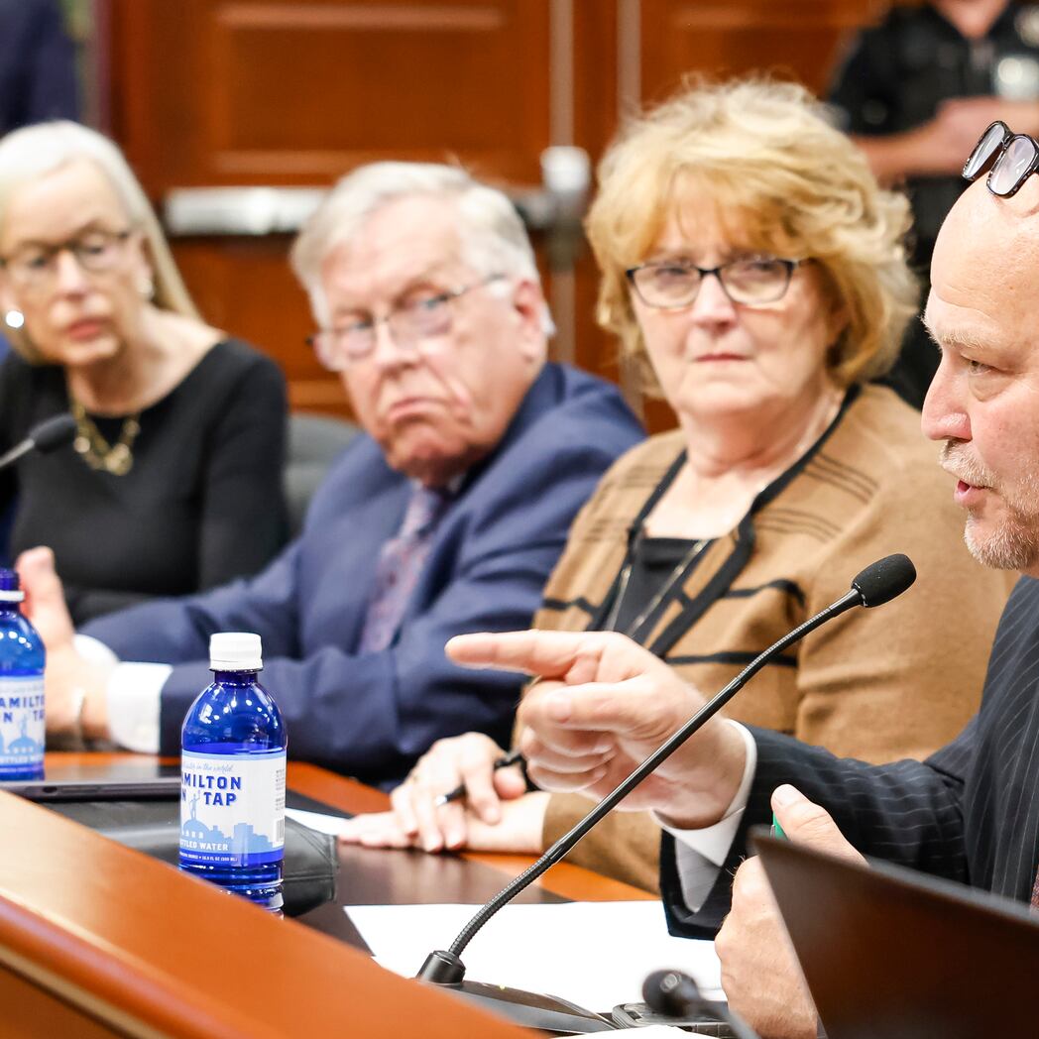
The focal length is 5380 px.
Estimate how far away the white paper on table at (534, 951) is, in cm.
322.4
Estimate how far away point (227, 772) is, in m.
3.19
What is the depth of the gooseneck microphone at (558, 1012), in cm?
314.3
